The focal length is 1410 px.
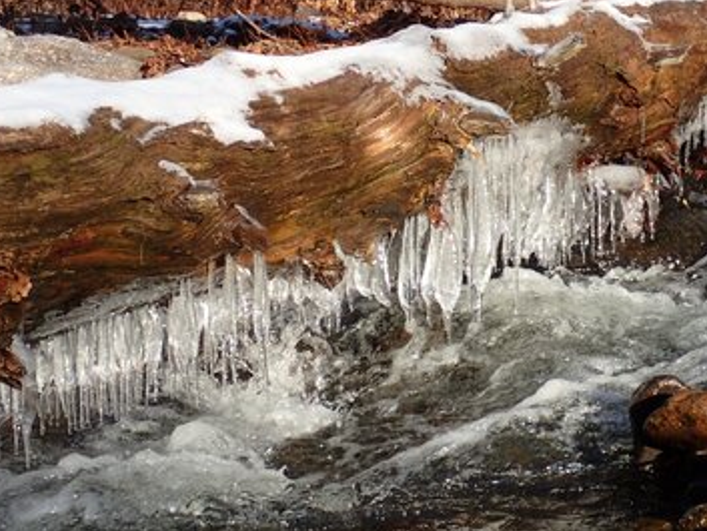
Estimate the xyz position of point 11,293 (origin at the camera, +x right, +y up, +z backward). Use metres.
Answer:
(-1.25, -0.10, -5.25)

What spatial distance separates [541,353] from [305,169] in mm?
2177

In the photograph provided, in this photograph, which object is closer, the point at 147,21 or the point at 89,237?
the point at 89,237

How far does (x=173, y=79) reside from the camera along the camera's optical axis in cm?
592

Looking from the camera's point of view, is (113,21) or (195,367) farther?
(113,21)

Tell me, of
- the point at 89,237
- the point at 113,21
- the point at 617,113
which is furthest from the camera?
the point at 113,21

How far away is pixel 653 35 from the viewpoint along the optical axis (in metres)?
7.84

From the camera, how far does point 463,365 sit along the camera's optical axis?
769 centimetres

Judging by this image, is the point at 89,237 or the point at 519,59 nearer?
the point at 89,237

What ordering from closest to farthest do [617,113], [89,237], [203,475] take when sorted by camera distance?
[89,237] → [203,475] → [617,113]

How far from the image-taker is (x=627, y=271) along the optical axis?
8.83 meters

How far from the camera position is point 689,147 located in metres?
9.06

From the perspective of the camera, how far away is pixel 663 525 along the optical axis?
5.64 metres

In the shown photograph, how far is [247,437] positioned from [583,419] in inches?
65.2

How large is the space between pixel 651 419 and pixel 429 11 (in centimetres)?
779

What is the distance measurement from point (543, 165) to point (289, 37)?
6047mm

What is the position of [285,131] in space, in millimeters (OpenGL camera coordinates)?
(-285, 565, -5983)

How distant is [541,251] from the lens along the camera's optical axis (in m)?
8.16

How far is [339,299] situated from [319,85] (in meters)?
1.15

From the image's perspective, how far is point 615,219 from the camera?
8.83 meters

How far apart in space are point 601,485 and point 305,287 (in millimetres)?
1591

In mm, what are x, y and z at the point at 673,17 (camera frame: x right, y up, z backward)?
(1851, 1437, -8079)

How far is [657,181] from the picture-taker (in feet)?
29.2
